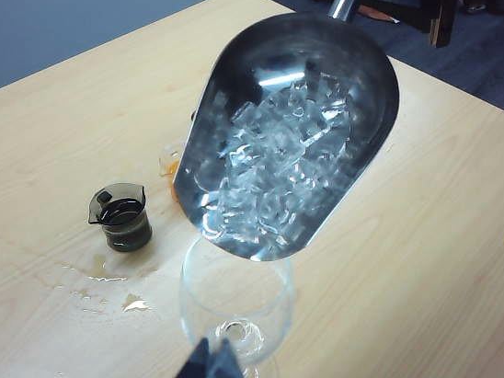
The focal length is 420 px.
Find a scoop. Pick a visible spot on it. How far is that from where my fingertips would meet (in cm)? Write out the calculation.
Where the fingertips would meet: at (212, 356), depth ≈ 9.5 cm
Scoop: at (297, 108), depth ≈ 27.4 cm
Forward = object depth − fingertip depth = 27.4 − 9.5 = 17.9 cm
Right of the fingertips ≈ 3.8 cm
Down from the fingertips ≈ -9.0 cm
Straight-line distance = √(forward² + right² + down²) = √(17.9² + 3.8² + (-9.0)²) = 20.4 cm
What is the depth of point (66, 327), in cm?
42.8
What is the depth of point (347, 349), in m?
0.417
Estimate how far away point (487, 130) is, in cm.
63.3
